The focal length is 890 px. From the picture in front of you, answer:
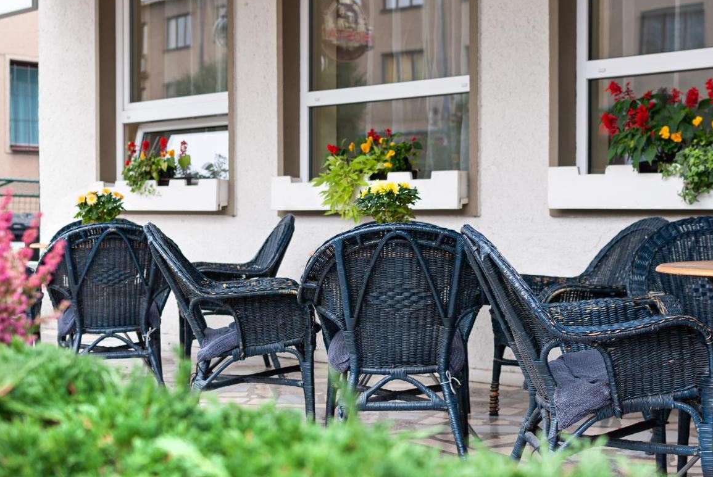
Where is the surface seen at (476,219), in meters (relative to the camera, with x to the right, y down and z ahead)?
(0.68, -0.11, 5.03)

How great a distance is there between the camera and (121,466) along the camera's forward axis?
85cm

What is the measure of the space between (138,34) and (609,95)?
4021 mm

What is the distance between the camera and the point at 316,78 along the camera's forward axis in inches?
240

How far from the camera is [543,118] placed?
15.6 ft

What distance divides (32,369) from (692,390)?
1821mm

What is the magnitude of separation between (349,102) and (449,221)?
125 centimetres

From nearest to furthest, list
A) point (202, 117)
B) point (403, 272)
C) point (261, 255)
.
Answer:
point (403, 272), point (261, 255), point (202, 117)

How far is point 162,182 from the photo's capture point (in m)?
6.49

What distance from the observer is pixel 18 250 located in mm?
1389

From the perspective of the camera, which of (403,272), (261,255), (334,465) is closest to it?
(334,465)

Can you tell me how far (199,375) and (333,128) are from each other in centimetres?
284

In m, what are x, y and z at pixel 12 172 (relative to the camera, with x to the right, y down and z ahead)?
(-6.58, -1.26, 16.94)

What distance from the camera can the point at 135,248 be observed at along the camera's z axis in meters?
4.08

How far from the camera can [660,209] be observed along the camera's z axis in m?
4.29

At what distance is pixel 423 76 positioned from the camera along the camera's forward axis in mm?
5578

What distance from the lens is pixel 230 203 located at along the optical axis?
242 inches

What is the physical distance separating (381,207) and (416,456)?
2850 mm

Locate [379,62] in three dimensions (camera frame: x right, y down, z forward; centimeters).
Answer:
(15, -115, 582)

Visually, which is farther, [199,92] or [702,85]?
[199,92]

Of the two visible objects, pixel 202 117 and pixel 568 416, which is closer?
pixel 568 416

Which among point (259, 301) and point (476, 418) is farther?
point (476, 418)

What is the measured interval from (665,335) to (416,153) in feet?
10.7
